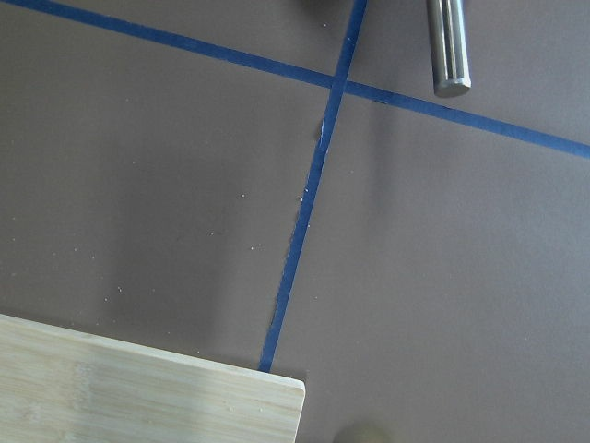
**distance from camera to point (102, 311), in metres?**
Its depth is about 0.346 m.

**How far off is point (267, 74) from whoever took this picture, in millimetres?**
339 mm or so.

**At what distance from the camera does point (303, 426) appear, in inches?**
Approximately 14.0 in.

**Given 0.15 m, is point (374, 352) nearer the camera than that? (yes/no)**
No.

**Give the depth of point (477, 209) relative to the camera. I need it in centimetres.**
Maybe 34.9 cm.

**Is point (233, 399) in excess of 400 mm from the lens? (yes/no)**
No.

